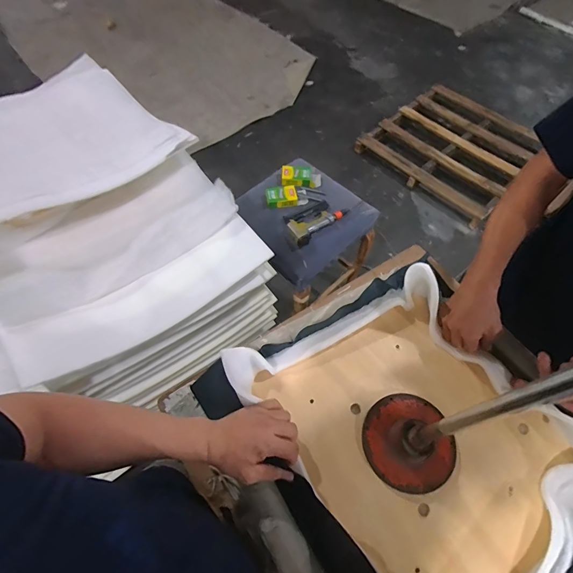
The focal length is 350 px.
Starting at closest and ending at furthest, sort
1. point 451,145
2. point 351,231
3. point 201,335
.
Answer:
point 201,335 < point 351,231 < point 451,145

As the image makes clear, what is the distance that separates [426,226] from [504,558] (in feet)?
6.39

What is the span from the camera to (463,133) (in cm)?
246.4

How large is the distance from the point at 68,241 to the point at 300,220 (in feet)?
2.44

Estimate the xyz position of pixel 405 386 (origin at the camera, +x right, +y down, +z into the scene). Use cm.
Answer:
(20.8, 17.5, 61.9)

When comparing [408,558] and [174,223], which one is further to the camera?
[174,223]

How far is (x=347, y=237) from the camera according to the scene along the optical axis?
1305 millimetres

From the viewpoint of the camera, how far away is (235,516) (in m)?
0.55

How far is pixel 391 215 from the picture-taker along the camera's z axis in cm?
229.5

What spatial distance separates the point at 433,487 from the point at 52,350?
0.73m

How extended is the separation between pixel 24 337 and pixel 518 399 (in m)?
0.82

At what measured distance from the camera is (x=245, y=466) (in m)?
0.49

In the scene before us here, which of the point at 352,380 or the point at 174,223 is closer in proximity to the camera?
the point at 352,380

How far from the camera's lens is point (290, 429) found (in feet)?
1.75

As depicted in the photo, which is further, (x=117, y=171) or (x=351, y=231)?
(x=351, y=231)

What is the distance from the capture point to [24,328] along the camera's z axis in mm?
719

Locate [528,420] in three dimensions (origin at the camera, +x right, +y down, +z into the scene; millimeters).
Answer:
(415, 229, 606)

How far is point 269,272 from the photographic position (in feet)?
3.23

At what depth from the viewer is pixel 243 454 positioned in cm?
48.9

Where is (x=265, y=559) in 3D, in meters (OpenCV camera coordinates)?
(-0.032, 0.412, 0.532)

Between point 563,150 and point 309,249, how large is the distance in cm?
77.2

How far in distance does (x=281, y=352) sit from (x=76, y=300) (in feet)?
1.59

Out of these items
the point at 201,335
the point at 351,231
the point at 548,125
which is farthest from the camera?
the point at 351,231
